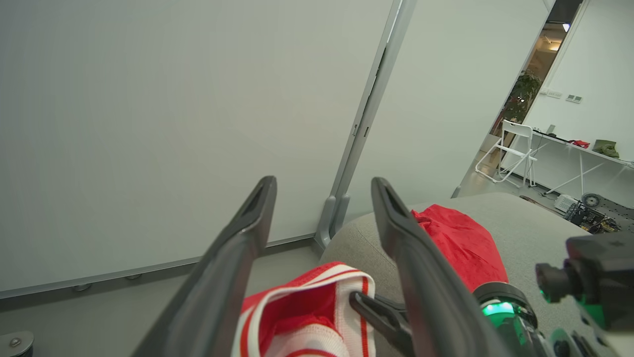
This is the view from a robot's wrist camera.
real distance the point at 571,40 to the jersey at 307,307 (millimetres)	4766
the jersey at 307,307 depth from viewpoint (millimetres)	141
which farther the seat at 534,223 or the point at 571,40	point at 571,40
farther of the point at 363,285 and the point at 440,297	point at 363,285
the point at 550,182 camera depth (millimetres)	3185
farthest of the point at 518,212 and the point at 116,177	point at 518,212
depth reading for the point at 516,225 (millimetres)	692
